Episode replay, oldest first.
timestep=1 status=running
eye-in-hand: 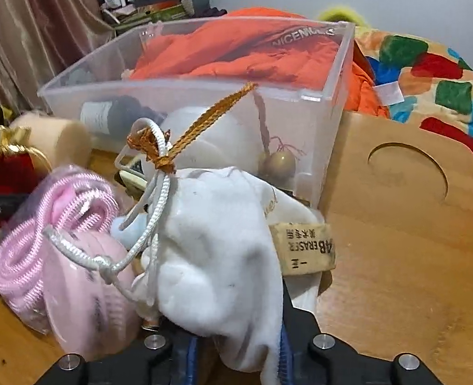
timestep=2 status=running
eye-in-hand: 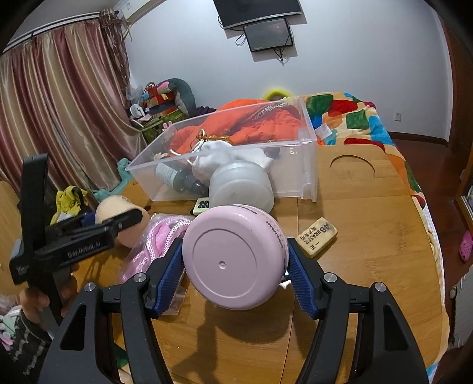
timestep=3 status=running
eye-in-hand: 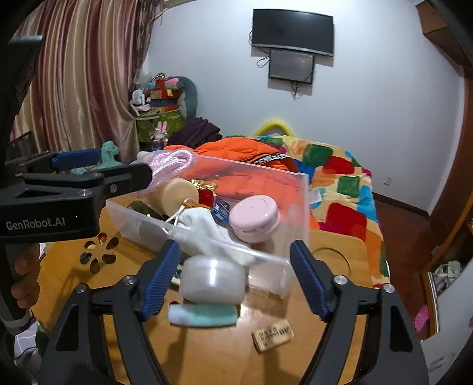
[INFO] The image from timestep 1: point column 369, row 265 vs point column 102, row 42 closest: Point column 369, row 265.
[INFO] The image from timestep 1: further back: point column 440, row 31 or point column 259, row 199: Point column 440, row 31.
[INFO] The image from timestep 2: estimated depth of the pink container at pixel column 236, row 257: 0.09 metres.
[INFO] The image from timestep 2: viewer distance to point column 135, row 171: 0.24 metres.
